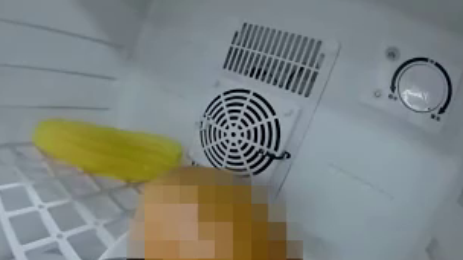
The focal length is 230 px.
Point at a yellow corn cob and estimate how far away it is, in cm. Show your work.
Location: (131, 157)
Edge pixels: (102, 174), (110, 127)
Span in pixels = √((110 − 102)² + (174 − 127)²) = 48 px
Physical span ≈ 4.7 cm
Depth = focal length × physical span / span in pixels = 230 × 4.7 / 48 = 22.5 cm
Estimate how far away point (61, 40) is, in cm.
19.0
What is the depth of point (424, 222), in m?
0.127
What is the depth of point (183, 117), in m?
0.238
